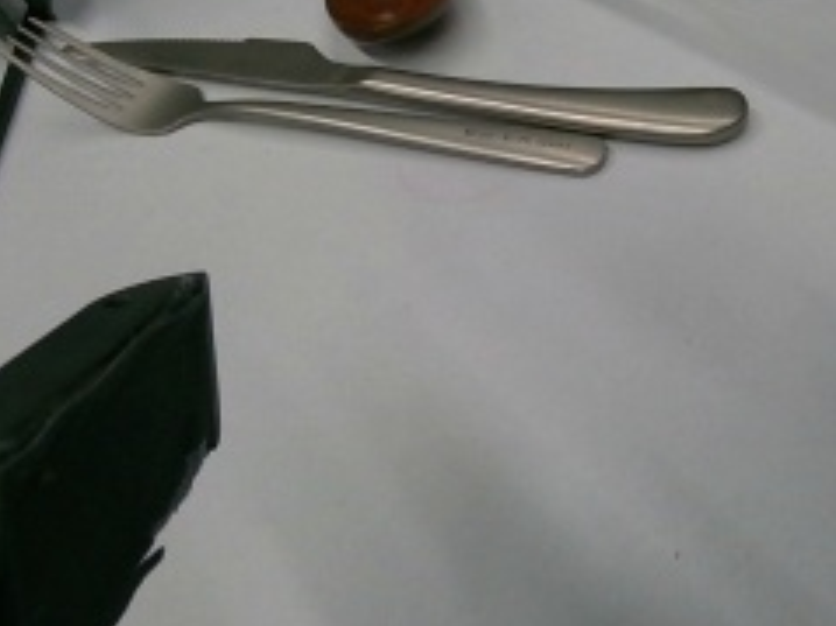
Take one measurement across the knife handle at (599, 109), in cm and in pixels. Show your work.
Real size ≈ 10.6 cm
Endpoints: (364, 96), (741, 118)
Size in pixels = √((741 − 364)² + (118 − 96)²) = 378 px
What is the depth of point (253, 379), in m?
0.175
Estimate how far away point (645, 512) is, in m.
0.140
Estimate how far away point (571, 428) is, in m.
0.153
